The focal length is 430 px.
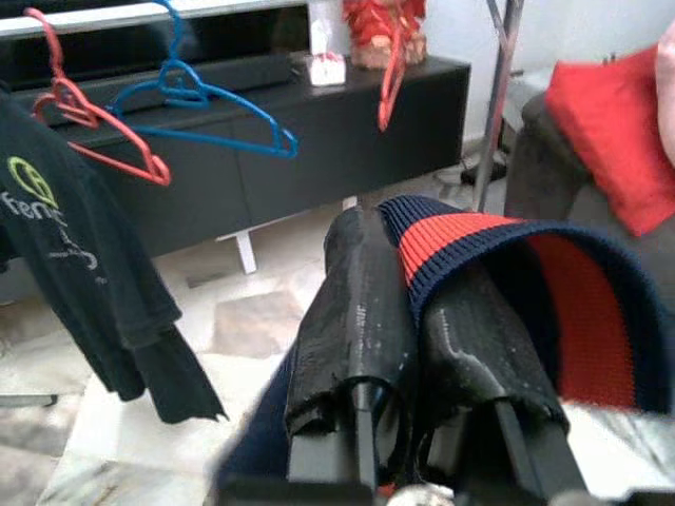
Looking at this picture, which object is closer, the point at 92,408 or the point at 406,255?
the point at 406,255

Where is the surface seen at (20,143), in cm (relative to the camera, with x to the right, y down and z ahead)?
(-41.3, -13.4, 55.0)

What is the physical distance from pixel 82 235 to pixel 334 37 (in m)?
1.203

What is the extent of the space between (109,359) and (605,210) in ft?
3.489

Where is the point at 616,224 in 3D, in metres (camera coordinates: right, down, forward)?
(0.595, -0.050, 0.920)

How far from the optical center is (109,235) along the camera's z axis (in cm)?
53.7

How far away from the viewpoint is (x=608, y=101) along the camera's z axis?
0.877 metres

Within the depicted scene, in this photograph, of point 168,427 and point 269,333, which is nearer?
point 168,427

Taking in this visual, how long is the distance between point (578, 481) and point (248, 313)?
1.249 m

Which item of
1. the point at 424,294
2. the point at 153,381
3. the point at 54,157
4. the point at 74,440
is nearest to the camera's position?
the point at 424,294

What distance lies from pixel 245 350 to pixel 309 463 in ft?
3.734

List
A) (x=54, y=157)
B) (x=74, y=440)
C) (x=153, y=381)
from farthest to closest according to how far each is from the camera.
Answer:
(x=74, y=440)
(x=153, y=381)
(x=54, y=157)

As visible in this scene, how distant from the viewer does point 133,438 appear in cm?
95.5

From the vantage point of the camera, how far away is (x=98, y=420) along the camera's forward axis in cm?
99.5

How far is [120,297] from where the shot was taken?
1.826 ft

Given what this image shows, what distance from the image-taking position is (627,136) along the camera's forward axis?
33.70 inches

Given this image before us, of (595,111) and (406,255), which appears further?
(595,111)

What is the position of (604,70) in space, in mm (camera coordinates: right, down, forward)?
(561, -376, 906)

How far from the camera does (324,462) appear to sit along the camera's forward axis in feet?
0.210

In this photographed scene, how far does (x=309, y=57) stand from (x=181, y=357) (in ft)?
3.052

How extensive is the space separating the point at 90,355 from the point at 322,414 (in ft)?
2.961

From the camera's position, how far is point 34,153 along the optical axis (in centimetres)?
54.7

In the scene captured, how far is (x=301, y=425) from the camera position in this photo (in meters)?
0.069
